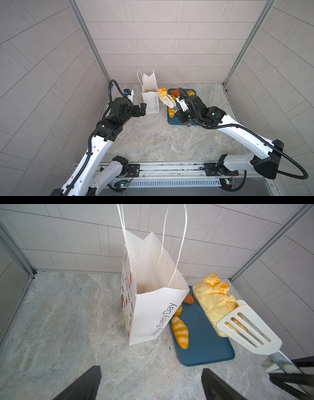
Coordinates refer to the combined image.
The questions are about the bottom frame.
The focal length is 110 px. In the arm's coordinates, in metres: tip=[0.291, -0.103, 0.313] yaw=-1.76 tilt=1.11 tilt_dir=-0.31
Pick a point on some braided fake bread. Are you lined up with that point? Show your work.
Braided fake bread: pixel (212, 300)
Going straight down, the gripper lands at: (127, 388)
Offset right in the image ≈ 0.106 m
Offset up in the image ≈ 0.099 m
Image right, in the arm's axes = (cos(yaw), sin(yaw)) = (cos(-1.76), sin(-1.76)) = (-0.188, -0.982)
Image up, in the arm's axes = (-sin(yaw), cos(yaw)) = (0.982, -0.188)
Move = offset right × image right + offset up × image up = 0.106 × (-0.188, -0.982) + 0.099 × (0.982, -0.188) = (0.077, -0.123) m
New position = tip + move = (0.291, -0.103) + (0.077, -0.123) = (0.368, -0.226) m
Length of the move = √(0.077² + (-0.123)²) = 0.145 m
Lined up (within 0.02 m)? 0.145 ≥ 0.02, so no
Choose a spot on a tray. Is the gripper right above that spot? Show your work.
Tray: pixel (203, 348)
Going straight down, the gripper lands at: (127, 388)
Offset right in the image ≈ 0.299 m
Offset up in the image ≈ 0.128 m
Image right, in the arm's axes = (cos(yaw), sin(yaw)) = (cos(-1.76), sin(-1.76)) = (-0.188, -0.982)
Image up, in the arm's axes = (-sin(yaw), cos(yaw)) = (0.982, -0.188)
Move = offset right × image right + offset up × image up = 0.299 × (-0.188, -0.982) + 0.128 × (0.982, -0.188) = (0.069, -0.318) m
New position = tip + move = (0.291, -0.103) + (0.069, -0.318) = (0.360, -0.421) m
Length of the move = √(0.069² + (-0.318)²) = 0.325 m
Lined up (within 0.02 m)? 0.325 ≥ 0.02, so no
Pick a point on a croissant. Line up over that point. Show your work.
Croissant: pixel (180, 333)
Going straight down, the gripper lands at: (127, 388)
Offset right in the image ≈ 0.183 m
Offset up in the image ≈ 0.166 m
Image right, in the arm's axes = (cos(yaw), sin(yaw)) = (cos(-1.76), sin(-1.76)) = (-0.188, -0.982)
Image up, in the arm's axes = (-sin(yaw), cos(yaw)) = (0.982, -0.188)
Move = offset right × image right + offset up × image up = 0.183 × (-0.188, -0.982) + 0.166 × (0.982, -0.188) = (0.129, -0.211) m
New position = tip + move = (0.291, -0.103) + (0.129, -0.211) = (0.420, -0.314) m
Length of the move = √(0.129² + (-0.211)²) = 0.247 m
Lined up before moving (within 0.02 m)? 0.247 ≥ 0.02, so no
